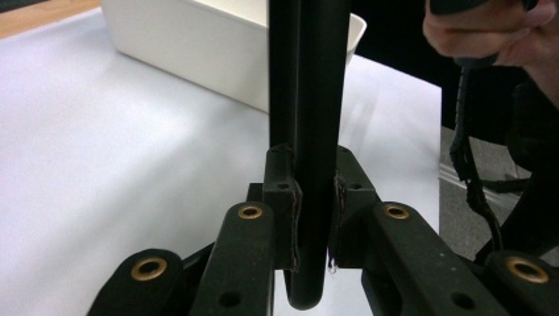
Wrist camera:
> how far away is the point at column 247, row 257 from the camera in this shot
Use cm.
around 5.8cm
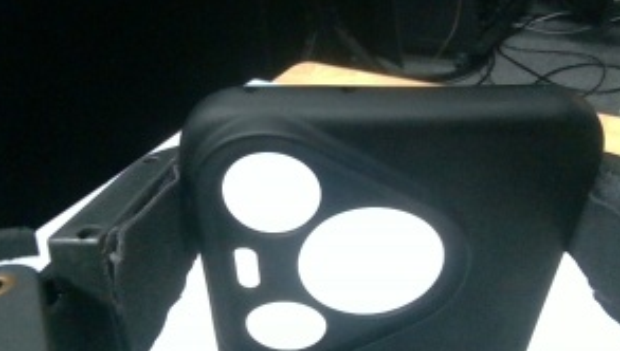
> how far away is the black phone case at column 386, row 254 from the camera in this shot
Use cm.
around 8.9cm
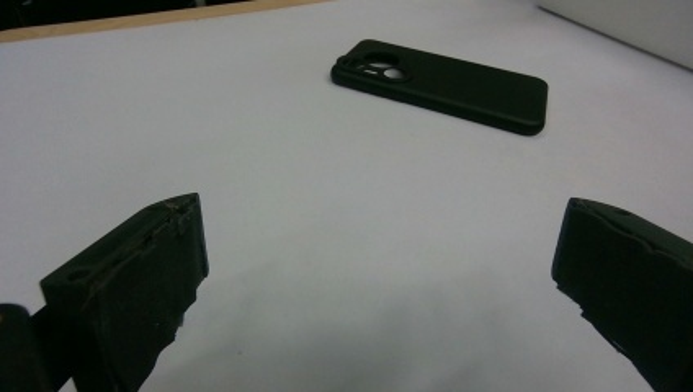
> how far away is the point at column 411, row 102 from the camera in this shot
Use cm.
around 26.7cm
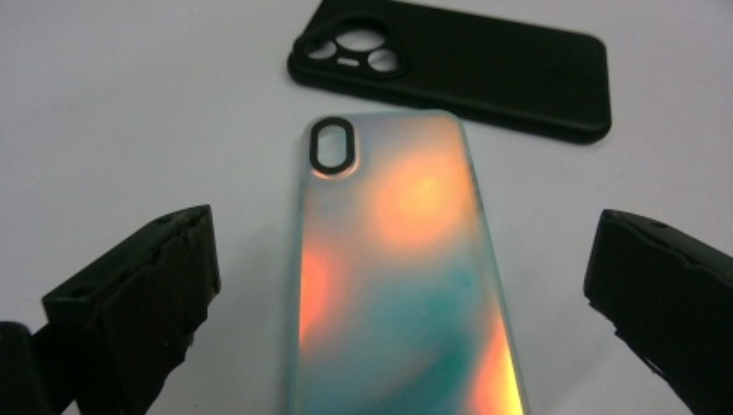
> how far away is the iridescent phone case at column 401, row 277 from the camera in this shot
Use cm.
around 13.6cm
